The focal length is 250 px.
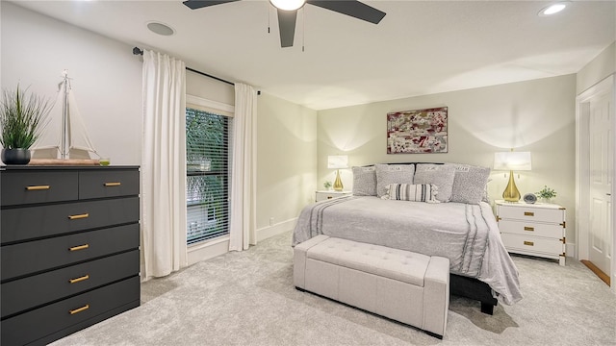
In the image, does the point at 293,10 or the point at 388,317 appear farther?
the point at 388,317

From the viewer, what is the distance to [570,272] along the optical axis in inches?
116

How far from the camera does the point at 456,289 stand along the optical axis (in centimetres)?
222

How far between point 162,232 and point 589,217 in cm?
518

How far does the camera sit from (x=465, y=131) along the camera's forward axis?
4152 mm

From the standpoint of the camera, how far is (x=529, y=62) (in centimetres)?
308

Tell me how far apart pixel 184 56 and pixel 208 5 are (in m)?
1.56

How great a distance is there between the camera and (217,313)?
215 centimetres

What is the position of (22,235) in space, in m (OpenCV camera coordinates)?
(-1.88, 0.41, 1.67)

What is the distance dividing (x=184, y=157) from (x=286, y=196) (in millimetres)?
2169

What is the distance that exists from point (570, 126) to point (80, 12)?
5.68m

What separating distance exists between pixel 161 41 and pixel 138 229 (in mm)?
1858

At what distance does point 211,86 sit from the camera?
3.52m

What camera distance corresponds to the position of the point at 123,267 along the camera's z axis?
2.16 metres

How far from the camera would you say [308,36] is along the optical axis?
2.46m

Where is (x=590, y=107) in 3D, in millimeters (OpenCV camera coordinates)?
(3594, -839, 3236)

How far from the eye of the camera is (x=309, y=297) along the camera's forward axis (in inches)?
94.9

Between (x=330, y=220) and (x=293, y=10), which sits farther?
(x=330, y=220)

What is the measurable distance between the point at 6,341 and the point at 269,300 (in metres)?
1.72

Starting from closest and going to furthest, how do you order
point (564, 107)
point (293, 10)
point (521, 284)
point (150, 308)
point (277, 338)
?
point (293, 10)
point (277, 338)
point (150, 308)
point (521, 284)
point (564, 107)

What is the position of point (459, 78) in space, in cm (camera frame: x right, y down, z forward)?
(216, -135, 362)

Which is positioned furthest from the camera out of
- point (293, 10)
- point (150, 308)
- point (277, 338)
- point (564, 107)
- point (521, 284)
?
point (564, 107)
